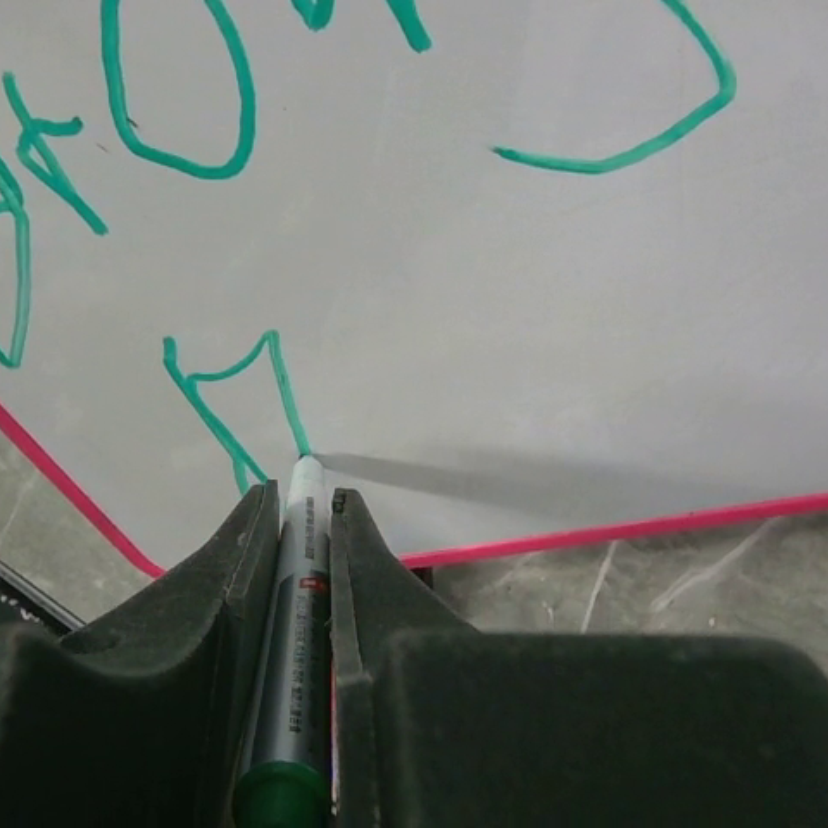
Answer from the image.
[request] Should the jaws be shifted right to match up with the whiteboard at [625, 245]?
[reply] yes
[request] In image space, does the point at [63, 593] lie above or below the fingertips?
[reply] below
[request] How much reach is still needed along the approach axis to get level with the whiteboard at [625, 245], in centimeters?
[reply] 3.7 centimeters
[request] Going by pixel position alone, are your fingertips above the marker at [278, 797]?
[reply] yes
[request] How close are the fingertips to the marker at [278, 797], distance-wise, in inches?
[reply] 3.0 inches
